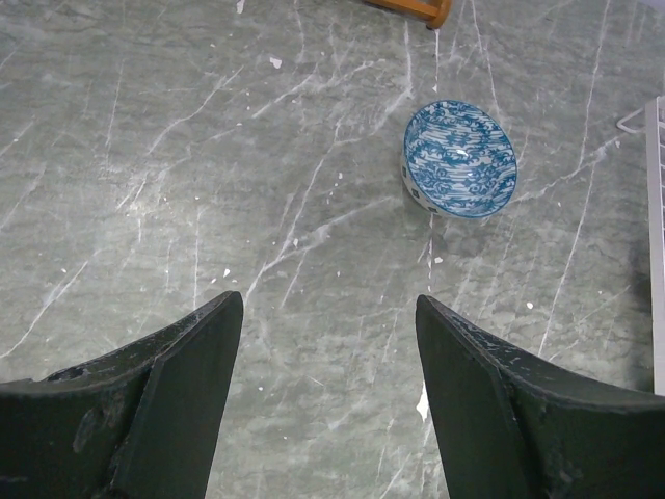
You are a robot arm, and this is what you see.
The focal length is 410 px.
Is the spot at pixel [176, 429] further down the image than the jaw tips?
yes

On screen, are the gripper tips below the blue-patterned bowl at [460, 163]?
yes

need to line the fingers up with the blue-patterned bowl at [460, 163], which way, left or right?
right

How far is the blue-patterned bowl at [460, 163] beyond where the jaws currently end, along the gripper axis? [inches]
10.4

